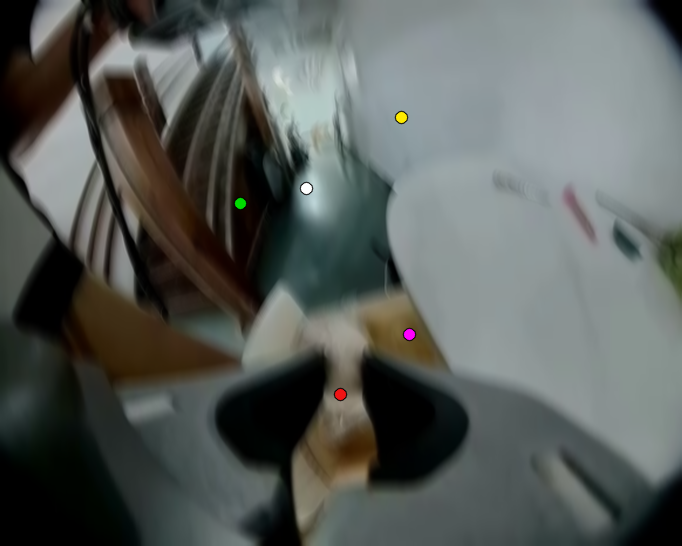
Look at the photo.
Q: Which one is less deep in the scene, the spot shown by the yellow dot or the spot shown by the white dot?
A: spot shown by the yellow dot
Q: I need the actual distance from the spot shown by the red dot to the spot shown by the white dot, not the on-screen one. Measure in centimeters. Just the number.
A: 269.0
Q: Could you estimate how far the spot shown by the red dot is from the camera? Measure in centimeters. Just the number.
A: 10.6
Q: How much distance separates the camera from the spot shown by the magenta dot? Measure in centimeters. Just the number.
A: 34.9
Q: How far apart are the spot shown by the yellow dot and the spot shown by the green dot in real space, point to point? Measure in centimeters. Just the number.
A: 148.6
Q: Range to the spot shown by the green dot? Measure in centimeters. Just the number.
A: 131.6
